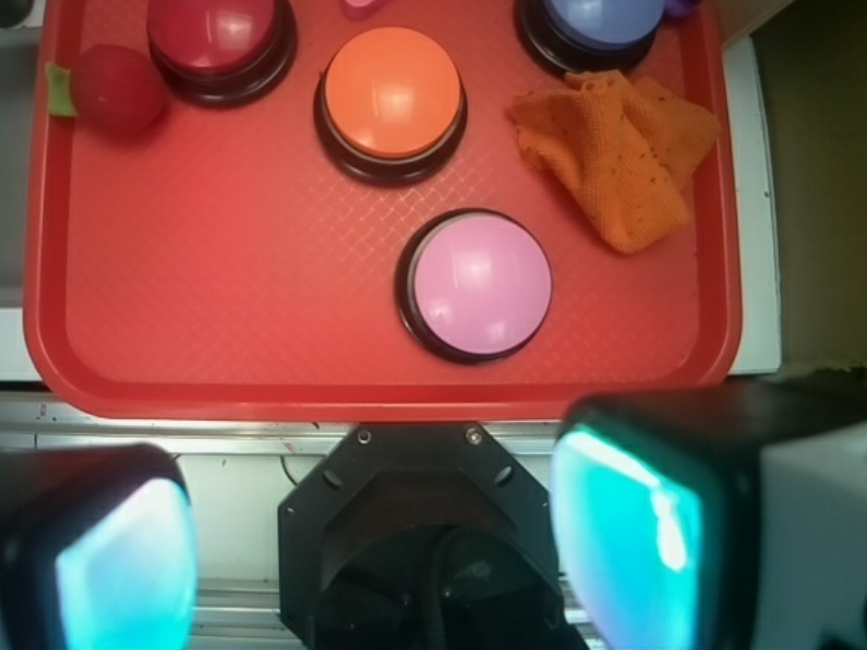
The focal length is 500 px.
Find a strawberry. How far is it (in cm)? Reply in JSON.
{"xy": [116, 88], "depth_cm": 25.1}
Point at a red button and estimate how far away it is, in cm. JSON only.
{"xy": [219, 15], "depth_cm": 25.8}
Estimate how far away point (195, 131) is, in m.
0.29
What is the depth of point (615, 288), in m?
0.28
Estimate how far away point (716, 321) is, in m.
0.28
